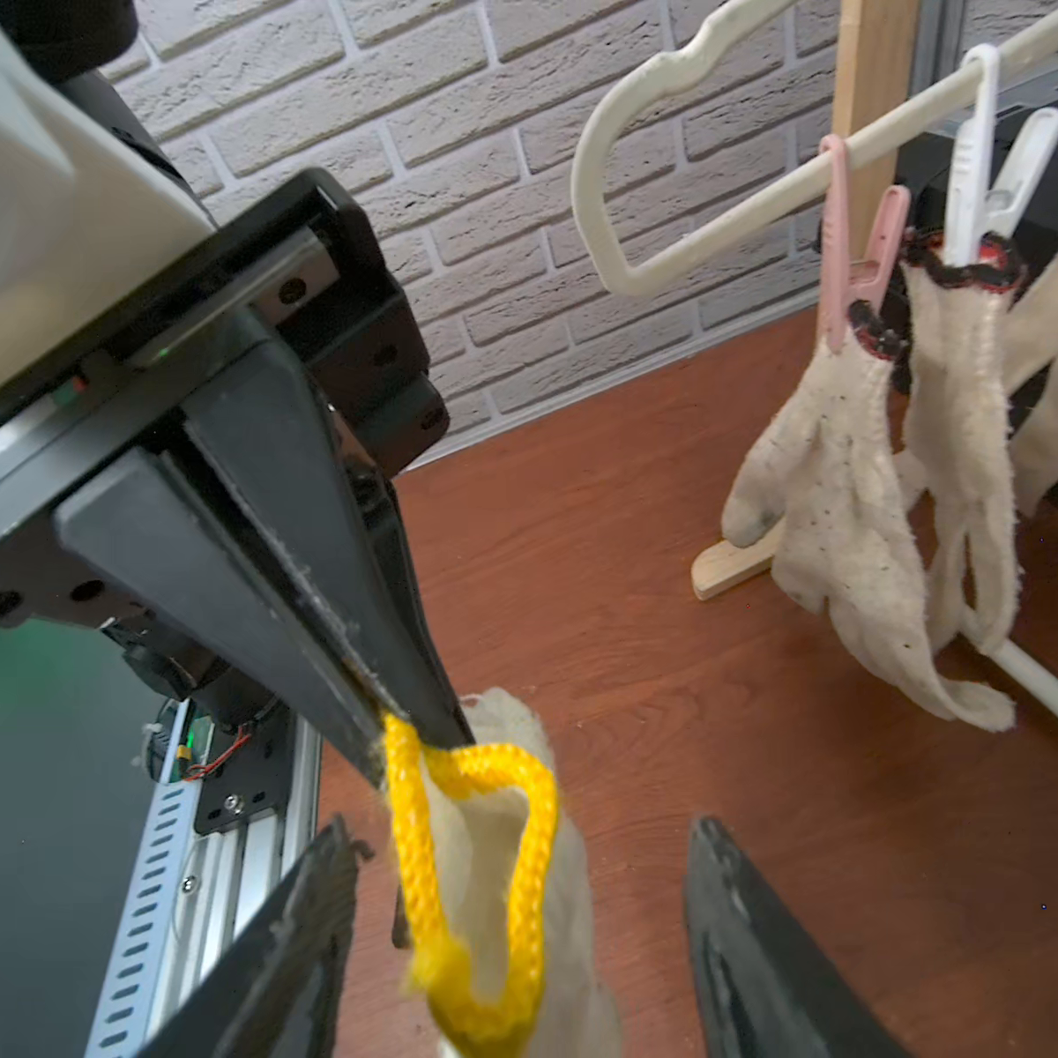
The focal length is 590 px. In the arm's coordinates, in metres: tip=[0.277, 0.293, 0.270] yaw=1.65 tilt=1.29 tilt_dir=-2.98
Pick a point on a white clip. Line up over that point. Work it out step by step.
White clip: at (985, 207)
Going straight down, the gripper lands: below the image
Error right in the image ≈ 0.180 m
Error up in the image ≈ 0.217 m
Image right, in the arm's axes = (cos(yaw), sin(yaw)) = (cos(1.65), sin(1.65)) = (-0.079, 0.997)
Image up, in the arm's axes = (-sin(yaw), cos(yaw)) = (-0.997, -0.079)
Move = error right × image right + error up × image up = 0.180 × (-0.079, 0.997) + 0.217 × (-0.997, -0.079) = (-0.231, 0.162) m
Goal = tip + move = (0.277, 0.293) + (-0.231, 0.162) = (0.046, 0.455) m
Distance to move = √((-0.231)² + 0.162²) = 0.282 m
Lined up before the move (within 0.02 m)? 0.282 ≥ 0.02, so no
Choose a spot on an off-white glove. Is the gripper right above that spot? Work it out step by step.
Off-white glove: at (814, 479)
Going straight down, the gripper lands: below the image
Error right in the image ≈ 0.114 m
Error up in the image ≈ 0.200 m
Image right, in the arm's axes = (cos(yaw), sin(yaw)) = (cos(1.65), sin(1.65)) = (-0.079, 0.997)
Image up, in the arm's axes = (-sin(yaw), cos(yaw)) = (-0.997, -0.079)
Move = error right × image right + error up × image up = 0.114 × (-0.079, 0.997) + 0.200 × (-0.997, -0.079) = (-0.208, 0.098) m
Goal = tip + move = (0.277, 0.293) + (-0.208, 0.098) = (0.069, 0.391) m
Distance to move = √((-0.208)² + 0.098²) = 0.230 m
Lined up (within 0.02 m)? 0.230 ≥ 0.02, so no
